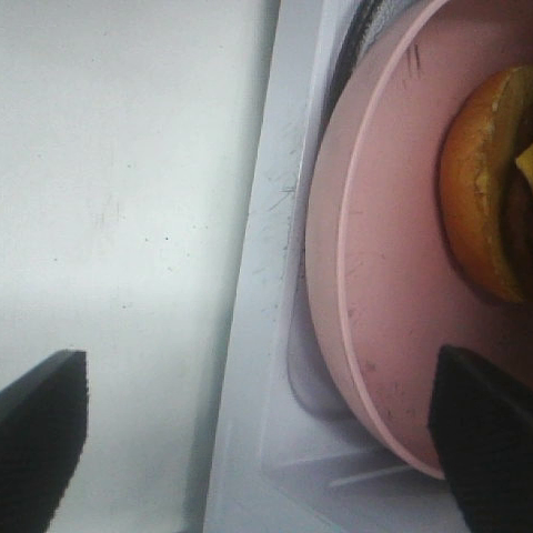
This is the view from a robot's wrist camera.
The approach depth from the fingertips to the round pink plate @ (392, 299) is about 11.4 centimeters.
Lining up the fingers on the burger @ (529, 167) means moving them 10.2 centimeters to the right and 2.5 centimeters up.
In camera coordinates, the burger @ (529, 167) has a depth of 21.0 centimeters.
